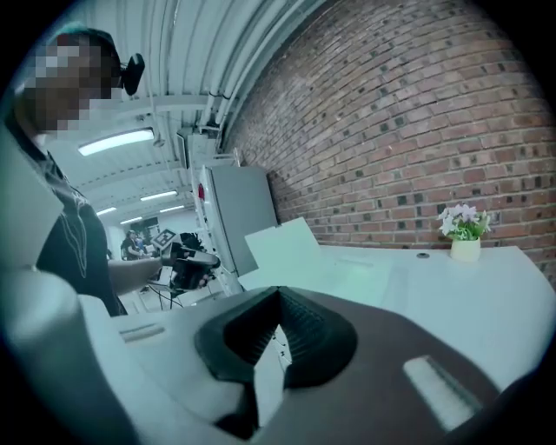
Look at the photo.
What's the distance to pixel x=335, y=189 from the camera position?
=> 0.760 m
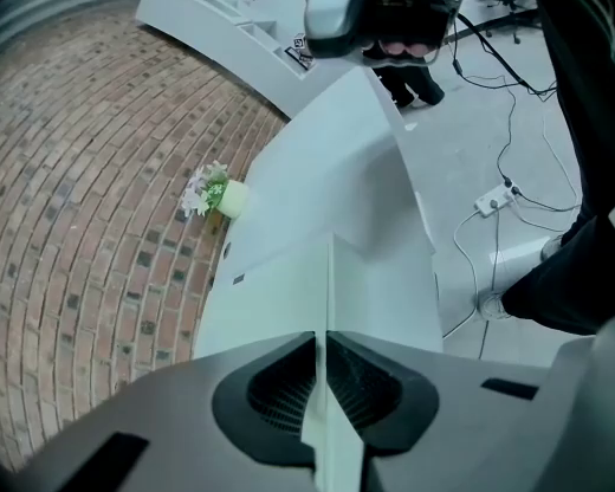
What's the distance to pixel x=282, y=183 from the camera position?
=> 0.415 m
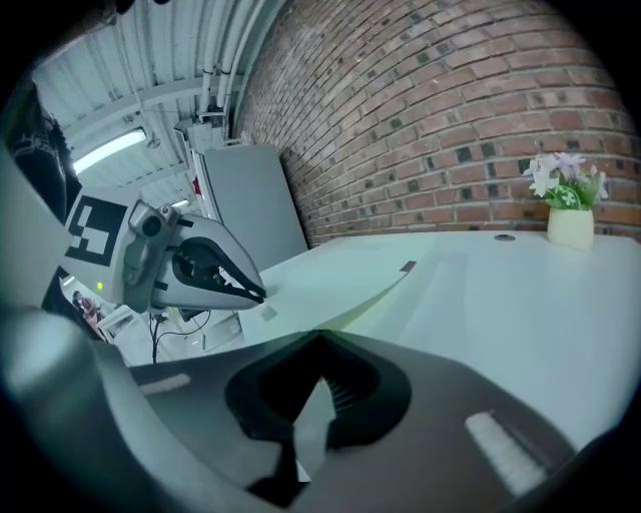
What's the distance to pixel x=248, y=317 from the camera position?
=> 0.308 m
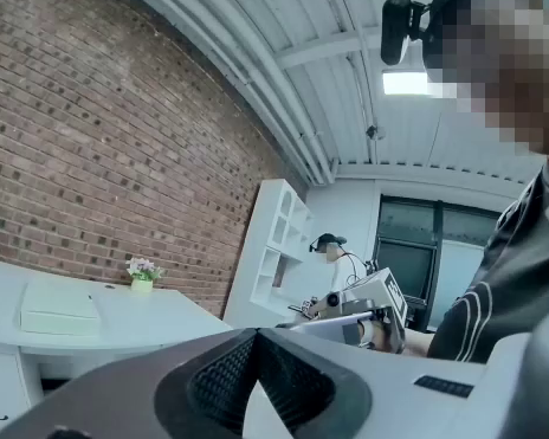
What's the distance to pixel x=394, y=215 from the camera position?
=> 2.518 m
